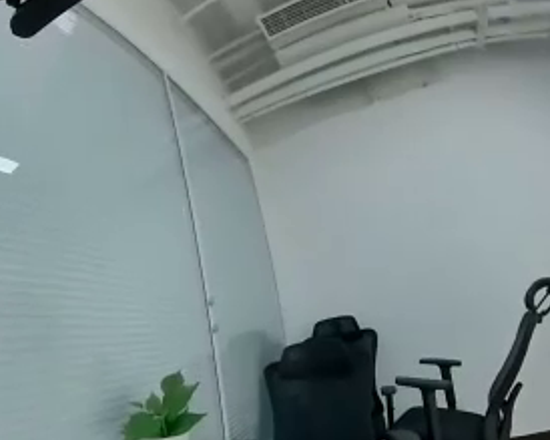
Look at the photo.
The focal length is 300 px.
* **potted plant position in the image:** x=163, y=416
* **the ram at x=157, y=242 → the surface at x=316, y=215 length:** can't see any ram
